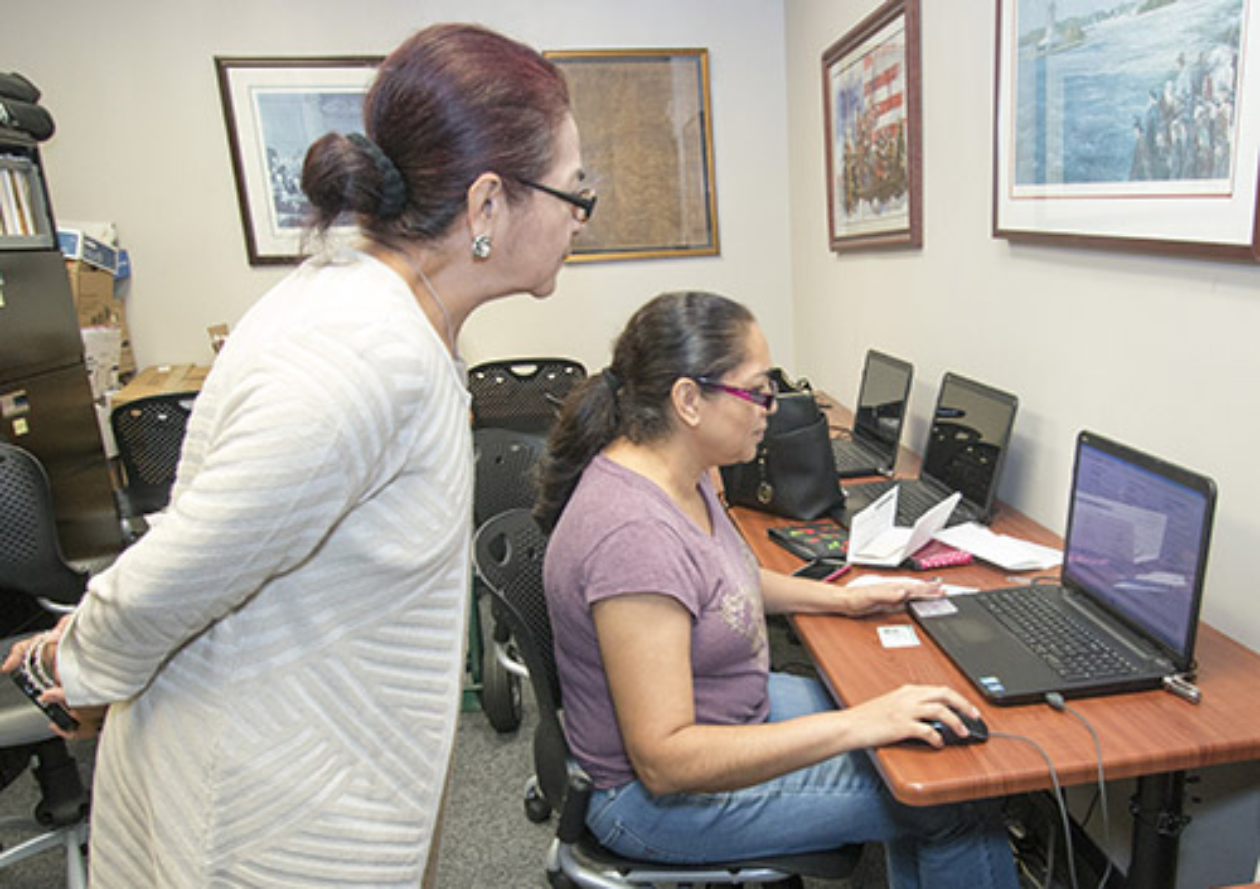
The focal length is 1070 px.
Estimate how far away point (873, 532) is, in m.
1.96
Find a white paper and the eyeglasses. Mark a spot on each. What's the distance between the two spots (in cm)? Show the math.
White paper: at (1001, 547), depth ~ 191.6 cm
Eyeglasses: at (744, 394), depth ~ 161.0 cm
Gap across the image ~ 55.9 cm
Depth gap = 191.6 - 161.0 = 30.6 cm
Distance = sqrt(gap across the image**2 + depth gap**2) = sqrt(55.9**2 + 30.6**2) = 63.7 cm
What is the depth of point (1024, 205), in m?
2.02
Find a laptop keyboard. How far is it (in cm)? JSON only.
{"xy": [1057, 635], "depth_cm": 155.5}
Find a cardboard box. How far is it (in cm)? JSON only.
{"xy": [162, 381], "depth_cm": 341.1}
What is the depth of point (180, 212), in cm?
355.5
